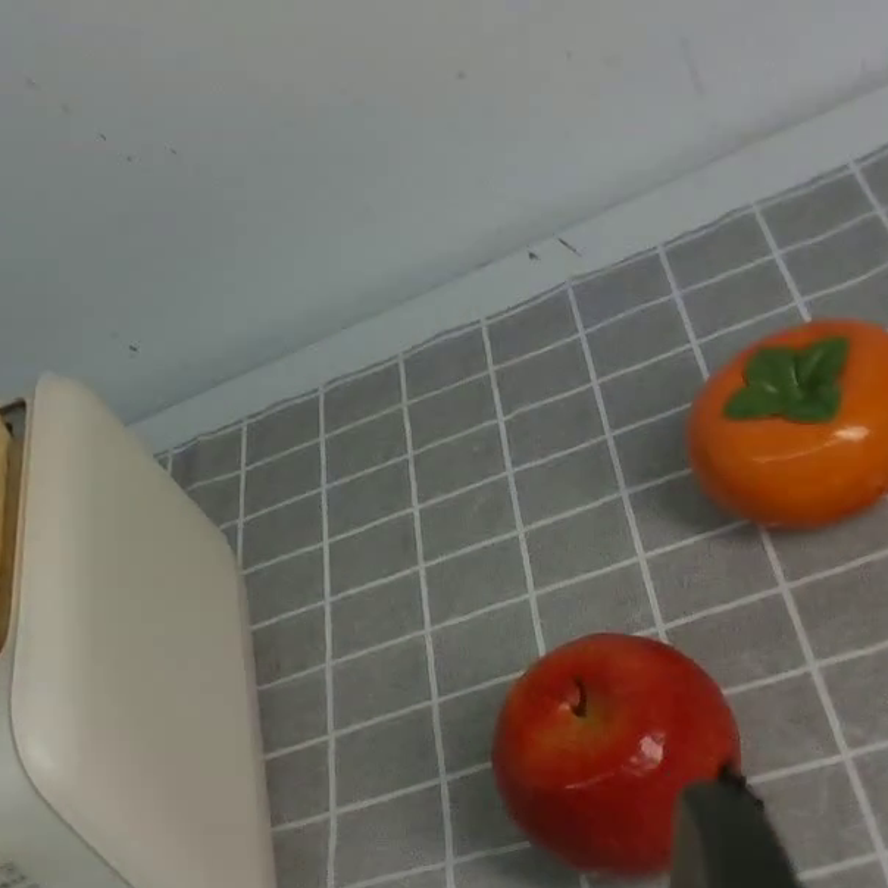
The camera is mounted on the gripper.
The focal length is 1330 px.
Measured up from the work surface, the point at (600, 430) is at 0cm.
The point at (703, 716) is 6cm above the work surface.
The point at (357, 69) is 13cm above the work surface.
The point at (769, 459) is 5cm above the work surface.
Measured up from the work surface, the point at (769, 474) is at 4cm.
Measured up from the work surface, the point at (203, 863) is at 8cm.
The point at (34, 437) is 17cm above the work surface.
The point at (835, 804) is 0cm above the work surface.
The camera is 41cm above the work surface.
